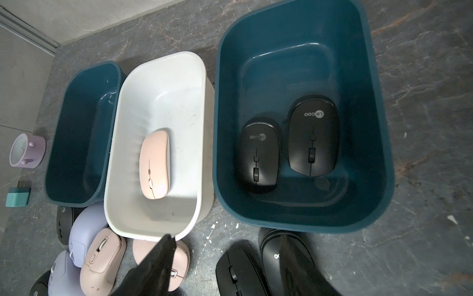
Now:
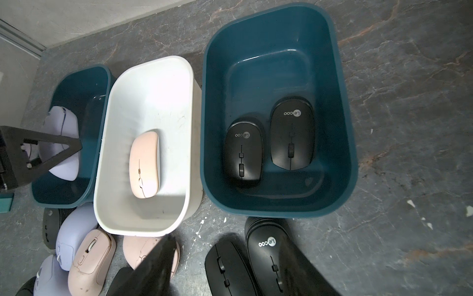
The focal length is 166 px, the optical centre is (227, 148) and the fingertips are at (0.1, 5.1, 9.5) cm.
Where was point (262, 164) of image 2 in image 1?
[278, 168]
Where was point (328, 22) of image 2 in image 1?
[359, 11]
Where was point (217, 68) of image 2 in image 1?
[231, 64]
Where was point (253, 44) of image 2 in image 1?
[271, 37]
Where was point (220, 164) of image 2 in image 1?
[232, 167]
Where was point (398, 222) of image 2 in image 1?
[436, 240]
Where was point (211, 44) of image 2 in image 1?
[225, 38]
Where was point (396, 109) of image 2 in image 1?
[437, 111]
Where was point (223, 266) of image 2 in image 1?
[235, 276]
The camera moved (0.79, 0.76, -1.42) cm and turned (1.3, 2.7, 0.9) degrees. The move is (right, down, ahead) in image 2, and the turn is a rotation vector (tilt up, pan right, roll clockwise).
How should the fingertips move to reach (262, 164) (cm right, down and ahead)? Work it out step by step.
In image 1: (278, 168)
Lens distortion: small
Without the rotation = (278, 168) rotated by (-1.3, -2.7, -0.9) degrees = (270, 171)
Parallax in x = 270 - 262 = 8 px, too small to triangulate
Depth ≈ 22.3 cm
Right of the camera ≈ 4.6 cm
Down from the camera ≈ 2.0 cm
Offset = (right, down, depth) - fingertips = (4.6, 2.0, 22.3) - (0.1, 5.1, 9.5) = (4.5, -3.1, 12.8) cm
Would closing now pinch that exact spot? no
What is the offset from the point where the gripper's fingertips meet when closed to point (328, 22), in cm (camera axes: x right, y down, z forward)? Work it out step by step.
In image 1: (359, 11)
Lens distortion: small
Without the rotation = (359, 11) rotated by (-1.3, -2.7, -0.9) degrees = (343, 20)
Parallax in x = 343 - 328 = 15 px
Pixels from centre = 343 - 227 = 116 px
Depth = (focal length · move right - pixels from centre · move ahead) / parallax = (166 · 0.79 - 116 · (-1.42)) / 15 = (131.14 - (-164.72)) / 15 = 295.86 / 15 = 19.7 cm
Right of the camera ≈ 12.0 cm
Down from the camera ≈ -13.9 cm
Offset = (right, down, depth) - fingertips = (12.0, -13.9, 19.7) - (0.1, 5.1, 9.5) = (11.9, -19.0, 10.2) cm
Would closing now pinch that exact spot? no
